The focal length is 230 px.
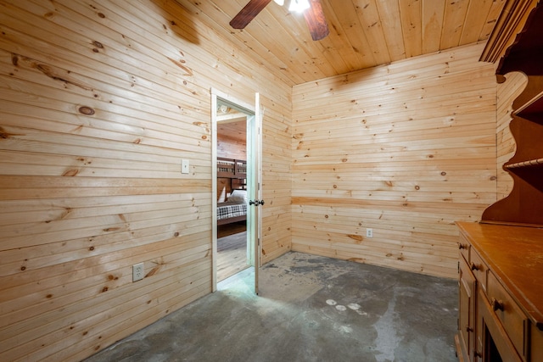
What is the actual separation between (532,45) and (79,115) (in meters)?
2.67

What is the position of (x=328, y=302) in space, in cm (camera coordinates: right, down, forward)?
(53, 113, 215)

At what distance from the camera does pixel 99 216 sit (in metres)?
1.54

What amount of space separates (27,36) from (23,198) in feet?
2.91

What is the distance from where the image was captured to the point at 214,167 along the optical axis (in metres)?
2.34

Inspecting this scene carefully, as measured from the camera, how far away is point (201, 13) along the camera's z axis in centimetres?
215

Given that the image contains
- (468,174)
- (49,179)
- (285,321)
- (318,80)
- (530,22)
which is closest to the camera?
(530,22)

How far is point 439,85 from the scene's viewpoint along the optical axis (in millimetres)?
2742

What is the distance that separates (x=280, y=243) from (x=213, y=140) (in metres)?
1.91

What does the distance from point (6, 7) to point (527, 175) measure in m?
3.04

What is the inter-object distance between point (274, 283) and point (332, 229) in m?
1.28

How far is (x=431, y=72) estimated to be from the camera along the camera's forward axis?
9.15 feet

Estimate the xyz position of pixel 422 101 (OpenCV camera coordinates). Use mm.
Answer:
(1841, -975, 2830)

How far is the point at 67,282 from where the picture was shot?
1.40 meters

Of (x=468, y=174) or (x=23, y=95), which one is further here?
(x=468, y=174)

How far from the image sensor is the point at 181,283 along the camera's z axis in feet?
6.79

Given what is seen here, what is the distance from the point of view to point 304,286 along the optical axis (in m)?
2.48

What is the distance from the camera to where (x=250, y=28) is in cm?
235

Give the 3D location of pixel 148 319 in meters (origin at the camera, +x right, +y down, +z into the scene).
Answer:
(-0.97, 1.08, 1.81)

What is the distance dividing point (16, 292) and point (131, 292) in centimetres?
62

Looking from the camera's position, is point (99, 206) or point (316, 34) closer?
point (99, 206)

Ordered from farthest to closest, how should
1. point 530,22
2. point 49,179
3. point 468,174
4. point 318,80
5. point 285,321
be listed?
1. point 318,80
2. point 468,174
3. point 285,321
4. point 49,179
5. point 530,22

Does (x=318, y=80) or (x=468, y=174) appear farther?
(x=318, y=80)
